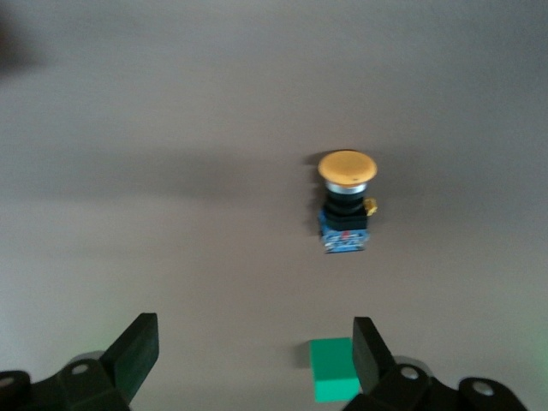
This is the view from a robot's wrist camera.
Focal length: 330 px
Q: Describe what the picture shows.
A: Two black gripper fingers reach in from the bottom over a plain greyish surface, with a green block beside the right finger and a push button with a yellow-orange top and a blue base farther up.
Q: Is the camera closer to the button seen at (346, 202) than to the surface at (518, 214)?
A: Yes
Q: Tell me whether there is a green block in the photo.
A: Yes, there is a green block near the bottom of the photo.
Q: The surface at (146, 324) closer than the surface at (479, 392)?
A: No
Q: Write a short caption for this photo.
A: A robot gripper faces a pale surface holding a green block and a push button with a yellow-orange top.
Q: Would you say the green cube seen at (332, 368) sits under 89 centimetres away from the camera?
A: Yes
